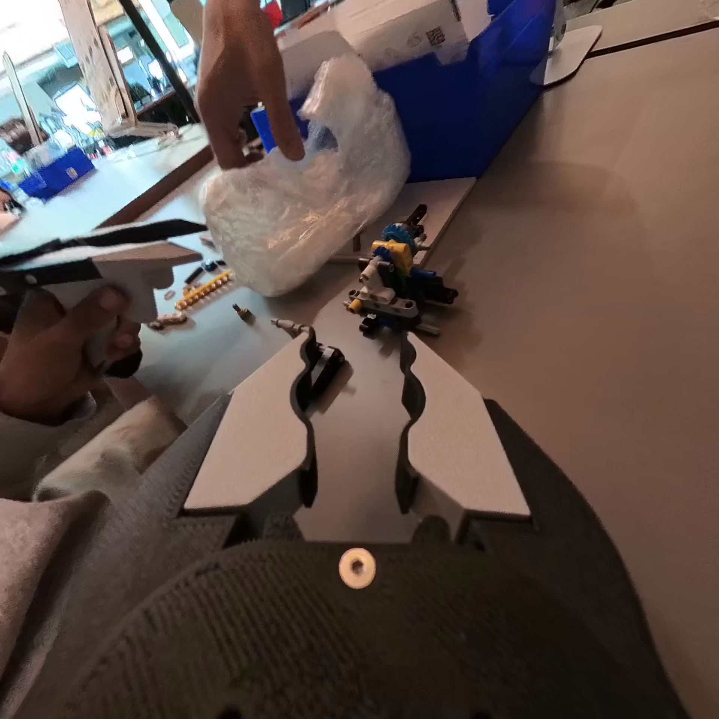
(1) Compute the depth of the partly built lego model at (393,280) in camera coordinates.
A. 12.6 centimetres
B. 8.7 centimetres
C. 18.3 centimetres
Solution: C
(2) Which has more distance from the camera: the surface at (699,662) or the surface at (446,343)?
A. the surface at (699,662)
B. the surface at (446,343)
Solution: B
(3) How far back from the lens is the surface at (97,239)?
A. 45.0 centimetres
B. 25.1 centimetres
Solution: B
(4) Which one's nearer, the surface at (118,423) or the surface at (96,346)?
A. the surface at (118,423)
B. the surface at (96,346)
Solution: B
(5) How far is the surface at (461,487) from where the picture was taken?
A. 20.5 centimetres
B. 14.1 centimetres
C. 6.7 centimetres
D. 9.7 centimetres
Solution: C
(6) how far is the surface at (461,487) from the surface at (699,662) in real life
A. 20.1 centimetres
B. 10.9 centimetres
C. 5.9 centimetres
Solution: B
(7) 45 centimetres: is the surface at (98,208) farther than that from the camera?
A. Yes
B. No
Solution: A
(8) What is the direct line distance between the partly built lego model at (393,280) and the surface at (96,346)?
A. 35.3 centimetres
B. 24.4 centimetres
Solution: B
